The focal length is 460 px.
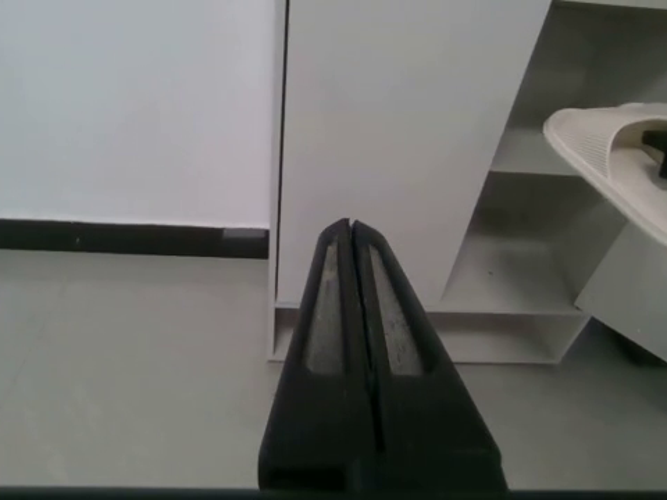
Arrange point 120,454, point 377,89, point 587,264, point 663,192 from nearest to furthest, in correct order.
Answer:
point 663,192
point 377,89
point 120,454
point 587,264

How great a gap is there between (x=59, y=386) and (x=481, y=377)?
724mm

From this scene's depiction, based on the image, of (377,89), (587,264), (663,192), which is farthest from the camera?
(587,264)

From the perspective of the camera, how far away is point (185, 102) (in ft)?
2.494

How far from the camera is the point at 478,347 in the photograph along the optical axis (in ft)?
2.808

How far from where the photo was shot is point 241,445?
2.180ft

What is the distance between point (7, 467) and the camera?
0.594 metres

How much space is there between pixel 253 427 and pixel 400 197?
0.417 meters

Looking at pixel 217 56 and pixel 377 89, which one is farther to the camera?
pixel 217 56

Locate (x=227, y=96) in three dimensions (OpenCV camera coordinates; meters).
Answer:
(-0.185, -0.264, 0.759)

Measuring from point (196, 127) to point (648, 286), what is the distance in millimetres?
764

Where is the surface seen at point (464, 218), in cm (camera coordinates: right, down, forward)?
(17.5, -4.3, 61.5)

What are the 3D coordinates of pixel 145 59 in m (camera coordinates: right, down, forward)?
(-0.310, -0.313, 0.713)

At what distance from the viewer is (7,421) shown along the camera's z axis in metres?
0.637

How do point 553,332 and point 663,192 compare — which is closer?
point 663,192

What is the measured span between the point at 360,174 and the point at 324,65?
0.139m

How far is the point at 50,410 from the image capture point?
2.161 ft

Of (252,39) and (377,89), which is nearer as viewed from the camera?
(377,89)

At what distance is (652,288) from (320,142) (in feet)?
1.721

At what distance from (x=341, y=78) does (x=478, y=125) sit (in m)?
0.175

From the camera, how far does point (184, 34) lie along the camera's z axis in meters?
0.698

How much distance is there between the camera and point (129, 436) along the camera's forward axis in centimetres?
64.6

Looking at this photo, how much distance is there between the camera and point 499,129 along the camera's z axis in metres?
0.545
